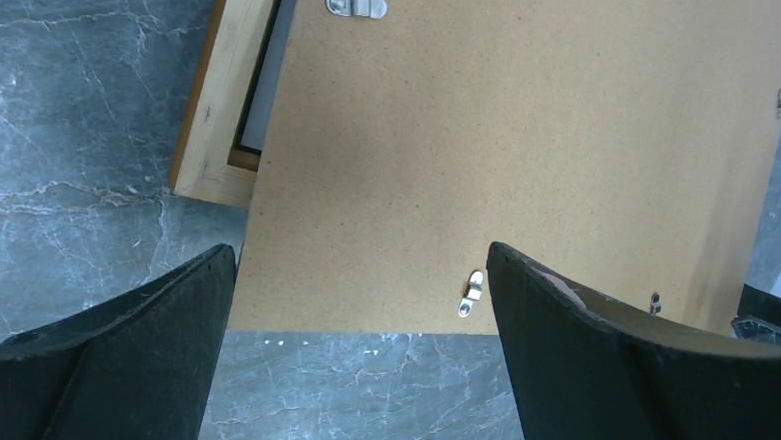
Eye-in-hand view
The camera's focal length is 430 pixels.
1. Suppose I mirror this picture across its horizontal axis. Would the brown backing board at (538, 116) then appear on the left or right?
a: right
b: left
a
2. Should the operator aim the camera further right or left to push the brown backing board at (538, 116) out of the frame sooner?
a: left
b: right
a
